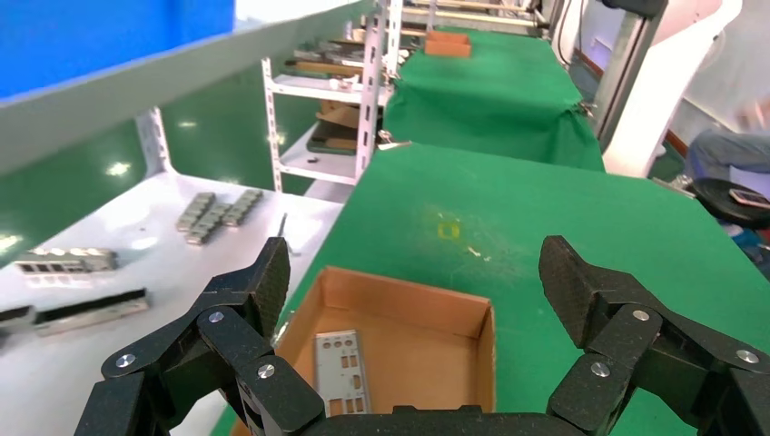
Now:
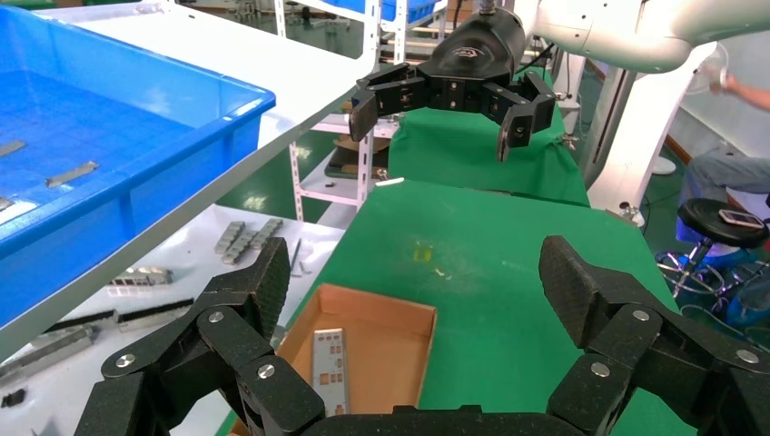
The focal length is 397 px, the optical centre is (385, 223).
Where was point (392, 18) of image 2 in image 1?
out of view
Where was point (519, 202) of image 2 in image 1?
[552, 169]
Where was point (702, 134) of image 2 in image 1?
[692, 117]
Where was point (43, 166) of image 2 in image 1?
out of view
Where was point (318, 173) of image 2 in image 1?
[298, 148]
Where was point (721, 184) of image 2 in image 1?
[726, 163]
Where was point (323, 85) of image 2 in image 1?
out of view
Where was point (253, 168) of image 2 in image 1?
[224, 68]
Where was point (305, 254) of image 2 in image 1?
[294, 232]
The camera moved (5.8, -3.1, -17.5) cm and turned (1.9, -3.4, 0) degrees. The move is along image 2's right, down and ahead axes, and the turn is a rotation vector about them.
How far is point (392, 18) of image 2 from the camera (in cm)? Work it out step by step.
Match in image 1: out of view, so can't triangulate
Depth by eye ≈ 147.5 cm
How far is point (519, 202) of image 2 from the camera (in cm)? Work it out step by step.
Match in image 1: (552, 169)
Lens distortion: small
With the camera's turn undone = (552, 169) rotated by (-1.9, 3.4, 0) degrees = (580, 181)
Shift in x = 580 − 519 = 61 px
Pixels from centre = 580 − 385 = 195 px
Depth = (focal length × move right − pixels from centre × move ahead) / shift = (397 × 5.8 − 195 × (-17.5)) / 61 = (2302.6 − (-3412.5)) / 61 = 5715.1 / 61 = 93.7 cm
